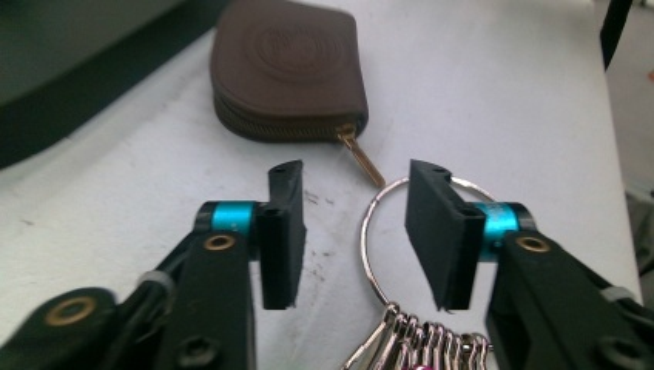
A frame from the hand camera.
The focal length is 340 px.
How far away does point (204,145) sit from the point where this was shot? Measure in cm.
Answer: 17.6 cm
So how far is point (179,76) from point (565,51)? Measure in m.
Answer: 0.309 m
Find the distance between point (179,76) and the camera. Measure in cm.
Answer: 20.4 cm
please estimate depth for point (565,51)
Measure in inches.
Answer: 11.2 in
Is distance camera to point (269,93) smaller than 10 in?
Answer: yes
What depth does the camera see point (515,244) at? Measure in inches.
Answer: 2.8 in
